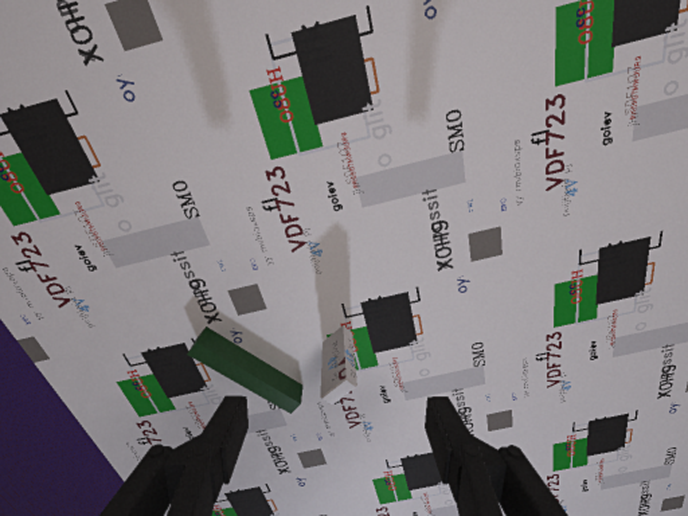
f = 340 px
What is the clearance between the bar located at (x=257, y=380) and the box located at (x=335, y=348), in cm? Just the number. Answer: 4
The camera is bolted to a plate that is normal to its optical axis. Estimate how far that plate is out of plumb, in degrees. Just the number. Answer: 67
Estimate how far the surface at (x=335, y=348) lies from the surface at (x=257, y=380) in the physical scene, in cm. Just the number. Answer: 6
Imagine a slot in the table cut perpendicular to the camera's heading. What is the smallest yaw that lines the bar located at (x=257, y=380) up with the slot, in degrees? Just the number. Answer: 40
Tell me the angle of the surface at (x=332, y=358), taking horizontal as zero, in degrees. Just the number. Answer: 90
